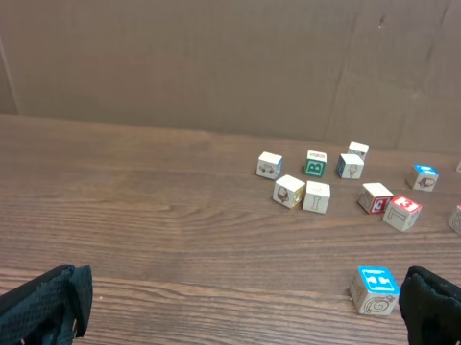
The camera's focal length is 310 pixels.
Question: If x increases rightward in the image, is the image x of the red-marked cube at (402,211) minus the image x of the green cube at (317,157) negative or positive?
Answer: positive

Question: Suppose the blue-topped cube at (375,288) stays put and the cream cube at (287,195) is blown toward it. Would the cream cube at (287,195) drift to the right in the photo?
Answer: yes

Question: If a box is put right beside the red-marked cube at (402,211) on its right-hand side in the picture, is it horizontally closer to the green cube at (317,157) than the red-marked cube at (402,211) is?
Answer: no

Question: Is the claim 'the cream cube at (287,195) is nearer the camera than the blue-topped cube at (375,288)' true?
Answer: no

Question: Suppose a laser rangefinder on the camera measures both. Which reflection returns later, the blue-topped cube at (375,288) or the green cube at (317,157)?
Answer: the green cube

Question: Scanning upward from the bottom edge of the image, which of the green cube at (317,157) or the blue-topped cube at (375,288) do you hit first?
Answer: the blue-topped cube

